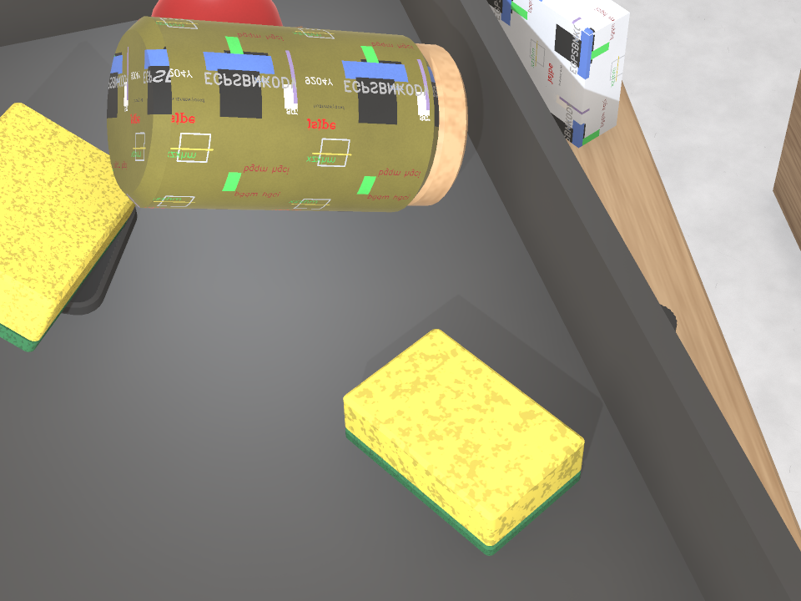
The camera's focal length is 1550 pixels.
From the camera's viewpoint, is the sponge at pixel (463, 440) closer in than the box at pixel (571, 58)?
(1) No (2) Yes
2

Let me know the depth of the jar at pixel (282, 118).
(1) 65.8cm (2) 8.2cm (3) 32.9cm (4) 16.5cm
1

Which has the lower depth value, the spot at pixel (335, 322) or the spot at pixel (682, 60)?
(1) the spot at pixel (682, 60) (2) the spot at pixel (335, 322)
2

